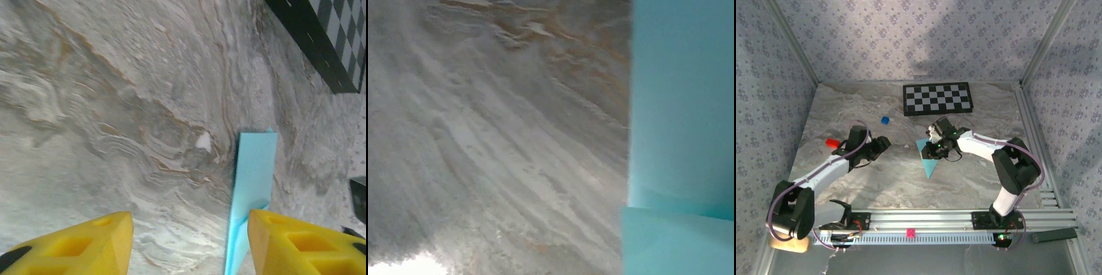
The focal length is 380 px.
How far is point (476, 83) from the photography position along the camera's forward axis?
0.167 m

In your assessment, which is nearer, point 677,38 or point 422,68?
point 677,38

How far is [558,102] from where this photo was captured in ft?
0.464

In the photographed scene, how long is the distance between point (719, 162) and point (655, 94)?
0.028 metres

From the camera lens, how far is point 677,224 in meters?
0.120

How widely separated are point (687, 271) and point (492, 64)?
11.0 centimetres

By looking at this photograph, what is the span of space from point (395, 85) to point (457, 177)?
0.211 ft

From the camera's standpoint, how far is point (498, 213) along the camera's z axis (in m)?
0.175

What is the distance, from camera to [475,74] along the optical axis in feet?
0.546

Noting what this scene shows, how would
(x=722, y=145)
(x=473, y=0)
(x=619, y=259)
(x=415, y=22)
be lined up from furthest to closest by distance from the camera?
1. (x=415, y=22)
2. (x=473, y=0)
3. (x=619, y=259)
4. (x=722, y=145)

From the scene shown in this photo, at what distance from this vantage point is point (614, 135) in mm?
129

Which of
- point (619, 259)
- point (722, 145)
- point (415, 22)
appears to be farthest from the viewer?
point (415, 22)

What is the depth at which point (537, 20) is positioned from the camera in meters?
0.140

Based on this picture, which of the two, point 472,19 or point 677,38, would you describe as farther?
point 472,19

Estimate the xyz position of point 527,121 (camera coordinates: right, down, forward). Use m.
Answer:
(-0.009, -0.006, 0.153)

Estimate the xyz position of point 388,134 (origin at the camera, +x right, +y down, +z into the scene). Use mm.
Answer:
(-95, -2, 223)

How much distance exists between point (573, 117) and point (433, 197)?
0.352 feet

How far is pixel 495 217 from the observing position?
177mm

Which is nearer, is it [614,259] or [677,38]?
[677,38]

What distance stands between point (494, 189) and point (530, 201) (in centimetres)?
2.2

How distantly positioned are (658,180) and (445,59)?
0.113m

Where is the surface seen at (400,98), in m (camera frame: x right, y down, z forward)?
(-0.082, -0.021, 0.208)

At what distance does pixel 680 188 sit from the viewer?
11.8 cm
